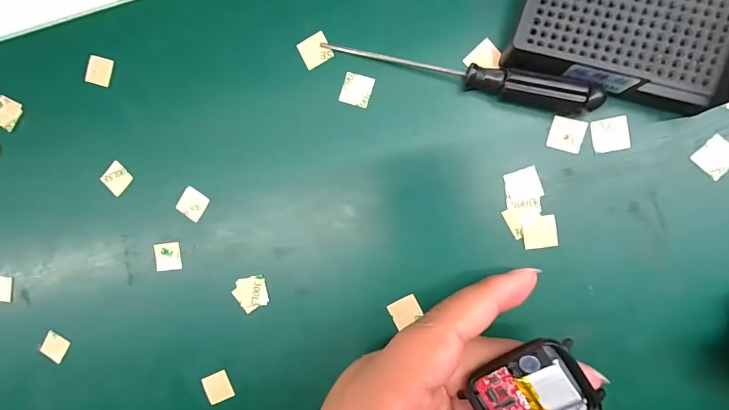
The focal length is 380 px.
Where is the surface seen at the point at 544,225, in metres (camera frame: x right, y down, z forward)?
(0.086, 0.011, 0.187)

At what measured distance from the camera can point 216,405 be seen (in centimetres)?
20.2

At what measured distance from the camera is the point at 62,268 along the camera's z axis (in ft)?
0.697

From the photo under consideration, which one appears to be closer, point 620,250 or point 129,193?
point 620,250

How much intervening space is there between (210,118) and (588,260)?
0.686 feet

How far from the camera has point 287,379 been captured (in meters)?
0.198

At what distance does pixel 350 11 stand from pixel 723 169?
0.621 ft

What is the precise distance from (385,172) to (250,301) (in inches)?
3.95

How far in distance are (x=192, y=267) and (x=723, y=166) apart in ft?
0.865

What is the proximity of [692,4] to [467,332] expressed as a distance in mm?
168

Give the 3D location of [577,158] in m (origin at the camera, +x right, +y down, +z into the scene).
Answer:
(0.100, -0.022, 0.187)

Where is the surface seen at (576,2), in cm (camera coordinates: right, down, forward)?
(9.2, -8.8, 17.6)

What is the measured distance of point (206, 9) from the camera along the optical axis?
0.683ft

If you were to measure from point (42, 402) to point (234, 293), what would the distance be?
5.93 inches

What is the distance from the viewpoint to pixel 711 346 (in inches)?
7.03

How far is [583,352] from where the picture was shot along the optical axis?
184mm

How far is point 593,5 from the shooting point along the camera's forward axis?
0.175 metres

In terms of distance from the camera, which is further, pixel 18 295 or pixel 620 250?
pixel 18 295

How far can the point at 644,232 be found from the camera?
184 mm

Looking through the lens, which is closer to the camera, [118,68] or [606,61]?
[606,61]

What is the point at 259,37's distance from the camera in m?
0.204
